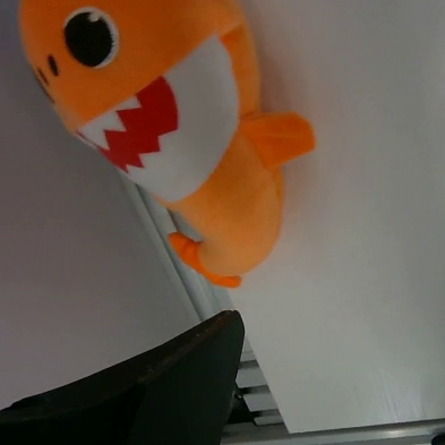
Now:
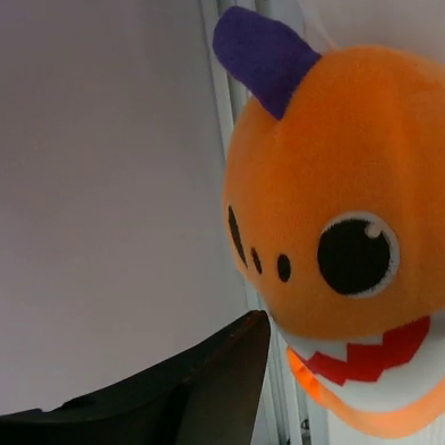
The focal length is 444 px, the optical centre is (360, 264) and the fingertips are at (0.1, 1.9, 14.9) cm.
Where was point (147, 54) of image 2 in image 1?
out of view
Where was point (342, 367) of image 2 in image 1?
[127, 139]
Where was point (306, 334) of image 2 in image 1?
[91, 118]
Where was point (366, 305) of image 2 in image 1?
[110, 71]
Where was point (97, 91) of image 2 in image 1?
out of view
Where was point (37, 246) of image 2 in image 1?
out of view
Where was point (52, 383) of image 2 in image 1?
out of view
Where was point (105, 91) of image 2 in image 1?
out of view
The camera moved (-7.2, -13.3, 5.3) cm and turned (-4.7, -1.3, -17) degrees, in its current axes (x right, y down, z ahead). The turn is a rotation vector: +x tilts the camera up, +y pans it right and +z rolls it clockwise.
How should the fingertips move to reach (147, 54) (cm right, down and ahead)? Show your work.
Match in image 1: out of view, so can't triangulate
Depth ≈ 20.7 cm
Right of the camera = (x - centre x) * depth / focal length = (147 - 360) * 20.7 / 444 = -9.9 cm
Down from the camera = (y - centre y) * depth / focal length = (54 - 264) * 20.7 / 444 = -9.8 cm
Offset = (right, down, depth) - fingertips = (-9.9, -9.8, 20.7) - (0.1, 1.9, 14.9) = (-10.0, -11.7, 5.8) cm
If I closed now, would that point be between the fingertips? no
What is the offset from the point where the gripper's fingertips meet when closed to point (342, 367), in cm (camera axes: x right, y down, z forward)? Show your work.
Match in image 1: (127, 139)
Lens distortion: small
Without the rotation = (127, 139) rotated by (4.7, 1.3, 17) degrees = (185, 37)
Shift in y = 37 - 367 = -330 px
Pixels from centre = 37 - 264 = -227 px
Depth = (focal length * move down - pixels from centre * move ahead) / shift = (444 * (-13.3) - (-227) * 5.3) / (-330) = (-5905.2 - (-1203.1)) / (-330) = -4702.1 / (-330) = 14.2 cm
Right of the camera = (x - centre x) * depth / focal length = (342 - 360) * 14.2 / 444 = -0.6 cm
Down from the camera = (y - centre y) * depth / focal length = (367 - 264) * 14.2 / 444 = 3.3 cm
Offset = (right, down, depth) - fingertips = (-0.6, 3.3, 14.2) - (0.1, 1.9, 14.9) = (-0.7, 1.4, -0.7) cm
If I closed now, would that point be between the fingertips? yes
